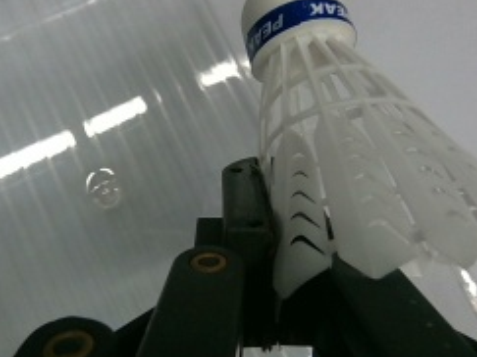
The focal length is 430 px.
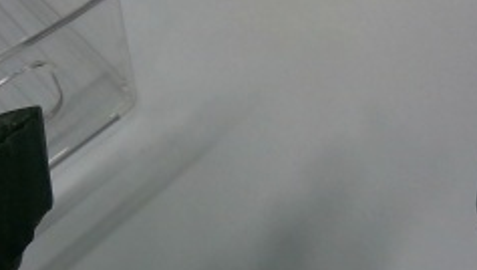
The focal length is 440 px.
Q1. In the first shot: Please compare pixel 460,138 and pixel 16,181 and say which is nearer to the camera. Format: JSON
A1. {"estimate": "pixel 16,181"}

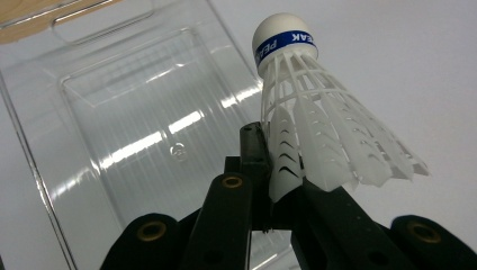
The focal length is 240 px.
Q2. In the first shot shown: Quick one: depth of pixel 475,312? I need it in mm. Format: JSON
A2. {"estimate_mm": 188}

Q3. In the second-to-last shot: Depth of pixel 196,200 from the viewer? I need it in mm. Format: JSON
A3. {"estimate_mm": 185}

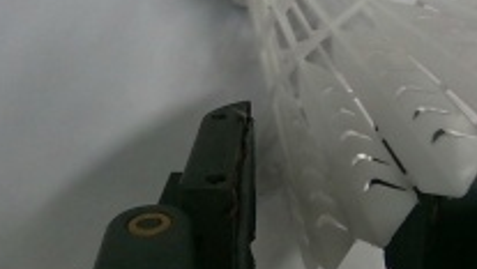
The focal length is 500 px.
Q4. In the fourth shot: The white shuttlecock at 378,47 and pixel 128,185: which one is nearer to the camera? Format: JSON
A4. {"estimate": "white shuttlecock at 378,47"}

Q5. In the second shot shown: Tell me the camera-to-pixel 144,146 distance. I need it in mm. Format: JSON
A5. {"estimate_mm": 194}

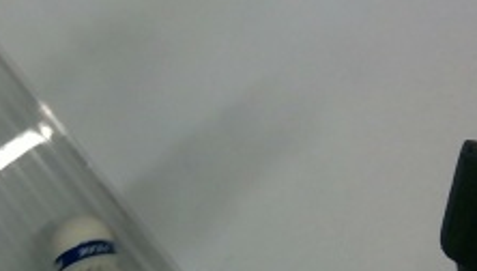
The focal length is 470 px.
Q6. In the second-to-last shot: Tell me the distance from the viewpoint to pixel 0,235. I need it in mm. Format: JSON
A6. {"estimate_mm": 107}

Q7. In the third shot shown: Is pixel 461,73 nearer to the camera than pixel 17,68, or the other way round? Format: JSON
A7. {"estimate": "pixel 17,68"}

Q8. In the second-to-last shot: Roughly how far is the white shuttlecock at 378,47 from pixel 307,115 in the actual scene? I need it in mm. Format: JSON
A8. {"estimate_mm": 15}

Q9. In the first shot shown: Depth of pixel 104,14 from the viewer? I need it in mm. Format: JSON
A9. {"estimate_mm": 185}

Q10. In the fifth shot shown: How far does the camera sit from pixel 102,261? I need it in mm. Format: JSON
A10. {"estimate_mm": 202}

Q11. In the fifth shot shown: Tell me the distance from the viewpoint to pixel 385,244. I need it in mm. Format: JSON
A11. {"estimate_mm": 236}

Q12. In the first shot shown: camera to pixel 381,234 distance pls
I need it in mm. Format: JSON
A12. {"estimate_mm": 75}

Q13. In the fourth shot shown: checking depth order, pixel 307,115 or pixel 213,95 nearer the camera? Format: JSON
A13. {"estimate": "pixel 307,115"}

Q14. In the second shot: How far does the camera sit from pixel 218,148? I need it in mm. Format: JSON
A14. {"estimate_mm": 198}

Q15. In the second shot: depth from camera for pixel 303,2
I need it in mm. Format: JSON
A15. {"estimate_mm": 243}

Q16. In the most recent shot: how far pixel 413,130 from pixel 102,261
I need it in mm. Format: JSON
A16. {"estimate_mm": 171}

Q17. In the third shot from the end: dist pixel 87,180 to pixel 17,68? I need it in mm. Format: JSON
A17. {"estimate_mm": 139}

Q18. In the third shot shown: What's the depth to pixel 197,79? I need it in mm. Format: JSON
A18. {"estimate_mm": 255}

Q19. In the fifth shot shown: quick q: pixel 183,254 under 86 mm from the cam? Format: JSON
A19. {"estimate": false}

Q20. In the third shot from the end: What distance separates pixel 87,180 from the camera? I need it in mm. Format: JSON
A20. {"estimate_mm": 222}

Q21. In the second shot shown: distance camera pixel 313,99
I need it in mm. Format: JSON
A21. {"estimate_mm": 214}

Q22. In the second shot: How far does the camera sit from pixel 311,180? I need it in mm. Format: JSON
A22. {"estimate_mm": 196}

